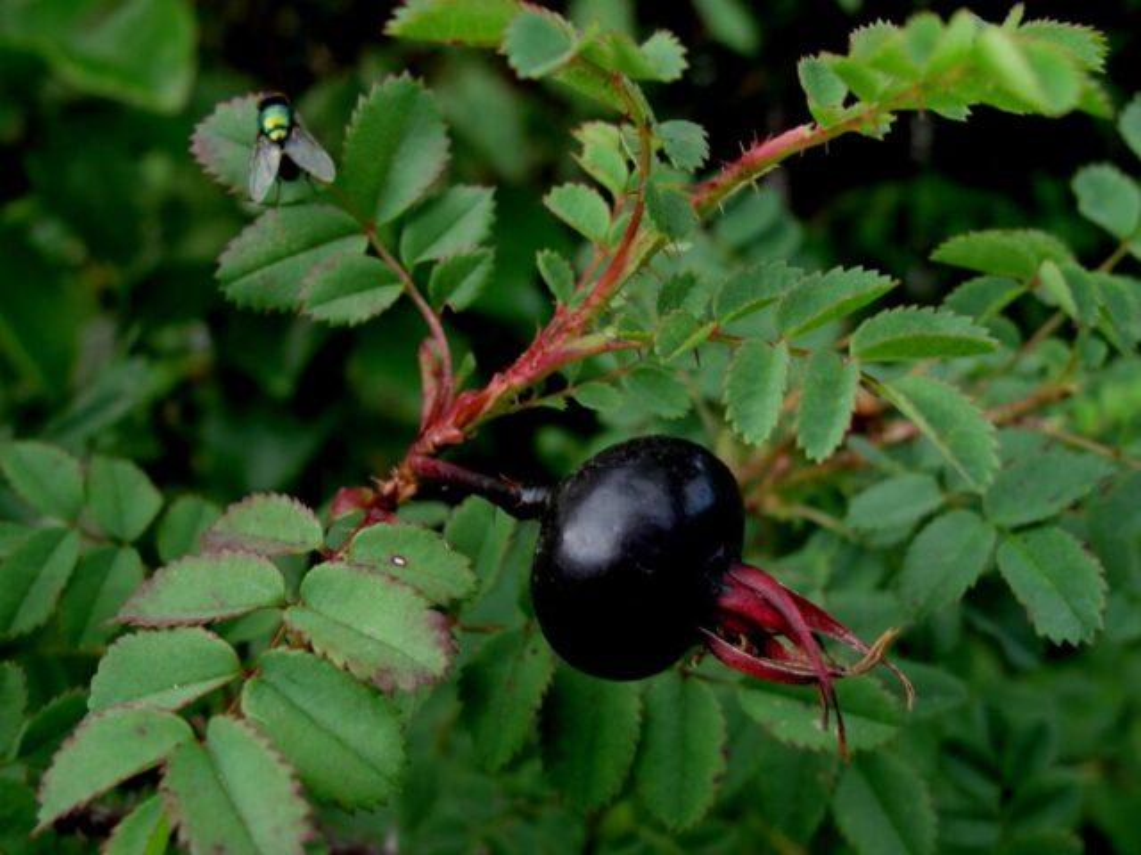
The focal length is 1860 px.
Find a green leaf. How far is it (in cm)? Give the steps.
Position in the image: (205, 590)
Endpoints: (120, 611), (280, 576)
Apparent span = √((280 − 120)² + (611 − 576)²) = 164 px
True span ≈ 1.0 cm
Distance from the camera = focal length × true span ÷ apparent span = 1860 × 1.0 ÷ 164 = 11.3 cm
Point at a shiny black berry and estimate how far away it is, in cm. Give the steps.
Position in the image: (635, 556)
Endpoints: (580, 668), (692, 444)
Apparent span = √((692 − 580)² + (668 − 444)²) = 250 px
True span ≈ 1.6 cm
Distance from the camera = focal length × true span ÷ apparent span = 1860 × 1.6 ÷ 250 = 11.9 cm
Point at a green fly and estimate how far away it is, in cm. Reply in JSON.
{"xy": [284, 148], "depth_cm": 13.2}
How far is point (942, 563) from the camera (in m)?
0.141
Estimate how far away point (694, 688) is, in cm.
13.4
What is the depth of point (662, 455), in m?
0.117
